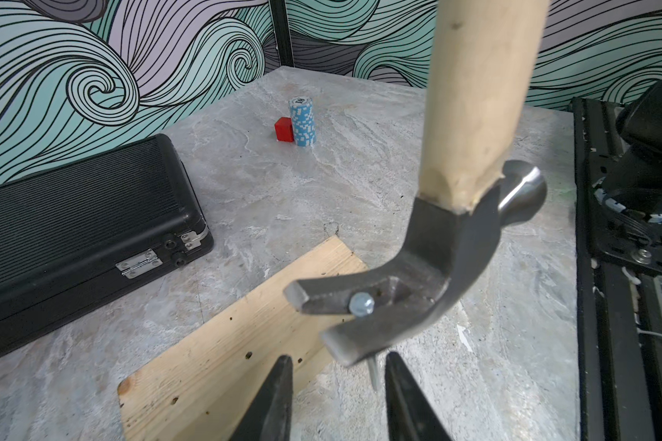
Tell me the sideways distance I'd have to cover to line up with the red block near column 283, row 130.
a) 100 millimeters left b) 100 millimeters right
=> a
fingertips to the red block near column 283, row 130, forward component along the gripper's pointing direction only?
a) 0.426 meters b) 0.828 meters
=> a
